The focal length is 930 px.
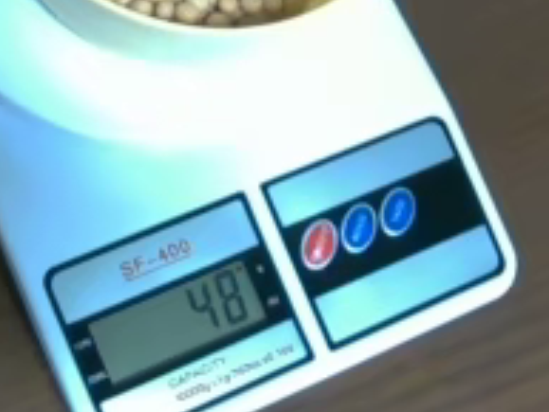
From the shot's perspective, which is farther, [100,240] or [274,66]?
[274,66]

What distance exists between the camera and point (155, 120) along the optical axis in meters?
0.270

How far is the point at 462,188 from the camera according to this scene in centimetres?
31.1

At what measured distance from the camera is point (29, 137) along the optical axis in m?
0.269

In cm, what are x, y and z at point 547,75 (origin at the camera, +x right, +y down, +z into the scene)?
(9.6, -4.7, 35.9)

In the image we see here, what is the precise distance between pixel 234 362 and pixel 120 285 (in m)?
0.041

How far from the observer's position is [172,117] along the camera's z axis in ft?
0.893

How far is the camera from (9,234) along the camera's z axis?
0.850 feet

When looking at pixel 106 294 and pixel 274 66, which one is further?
pixel 274 66

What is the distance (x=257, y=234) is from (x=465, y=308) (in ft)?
0.233

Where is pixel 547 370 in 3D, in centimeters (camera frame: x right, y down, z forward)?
(8.8, 5.5, 32.2)

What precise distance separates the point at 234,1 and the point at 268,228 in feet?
0.224

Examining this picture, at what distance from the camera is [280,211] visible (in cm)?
28.8

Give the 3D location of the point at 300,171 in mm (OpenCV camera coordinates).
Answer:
(7, -10, 293)

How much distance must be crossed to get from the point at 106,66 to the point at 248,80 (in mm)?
43

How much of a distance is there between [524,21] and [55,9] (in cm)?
18.8

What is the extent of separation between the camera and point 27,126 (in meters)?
0.270

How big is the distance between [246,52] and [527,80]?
5.59 inches

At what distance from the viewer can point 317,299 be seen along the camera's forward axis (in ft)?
0.941

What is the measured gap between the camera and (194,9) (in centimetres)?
26.0
